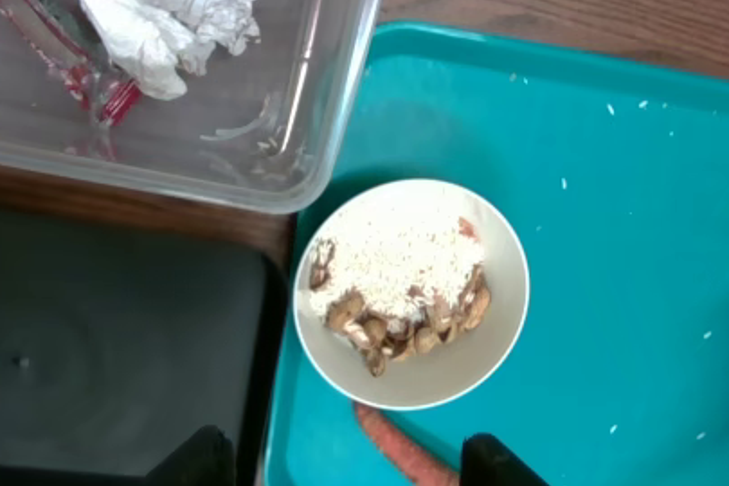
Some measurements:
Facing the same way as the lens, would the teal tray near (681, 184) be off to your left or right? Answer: right
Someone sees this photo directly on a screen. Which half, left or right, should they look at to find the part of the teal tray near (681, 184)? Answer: right
